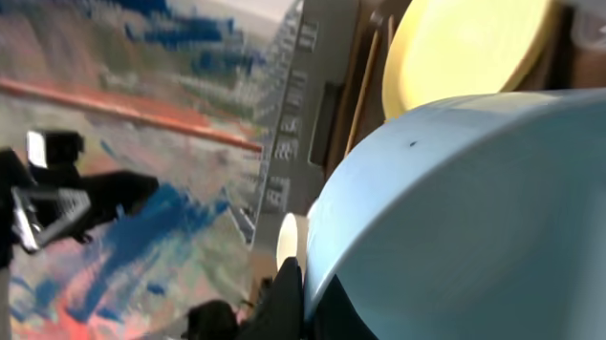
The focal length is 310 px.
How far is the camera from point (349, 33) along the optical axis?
54.7cm

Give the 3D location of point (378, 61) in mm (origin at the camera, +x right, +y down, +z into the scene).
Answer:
(104, -149, 425)

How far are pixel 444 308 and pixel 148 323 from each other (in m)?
1.149

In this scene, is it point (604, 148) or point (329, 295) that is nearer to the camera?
point (329, 295)

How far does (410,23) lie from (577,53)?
19.2cm

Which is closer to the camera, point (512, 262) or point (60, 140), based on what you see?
point (512, 262)

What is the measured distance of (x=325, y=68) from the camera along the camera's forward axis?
53.7 cm

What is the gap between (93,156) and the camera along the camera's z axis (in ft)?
3.049

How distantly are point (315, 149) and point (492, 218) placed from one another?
42.3cm

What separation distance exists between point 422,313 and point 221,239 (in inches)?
39.55

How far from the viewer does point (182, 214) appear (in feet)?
3.348

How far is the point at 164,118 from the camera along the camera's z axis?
0.978 metres

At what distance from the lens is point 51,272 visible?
0.928 metres

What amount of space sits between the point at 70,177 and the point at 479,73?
17.74 inches

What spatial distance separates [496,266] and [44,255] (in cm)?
118.8

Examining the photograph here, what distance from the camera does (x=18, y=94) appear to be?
86.6 cm

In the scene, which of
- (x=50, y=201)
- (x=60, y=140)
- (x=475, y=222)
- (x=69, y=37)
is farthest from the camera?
(x=69, y=37)

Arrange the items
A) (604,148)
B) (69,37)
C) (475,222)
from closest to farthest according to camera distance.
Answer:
(604,148), (475,222), (69,37)

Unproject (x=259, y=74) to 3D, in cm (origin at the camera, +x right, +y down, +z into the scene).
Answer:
(-14.8, -32.6, 104.8)

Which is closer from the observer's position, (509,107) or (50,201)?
(509,107)

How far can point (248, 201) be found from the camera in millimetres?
1080

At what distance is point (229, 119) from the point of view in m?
1.036

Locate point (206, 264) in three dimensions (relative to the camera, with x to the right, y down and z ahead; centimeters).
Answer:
(-32.9, 32.2, 105.8)
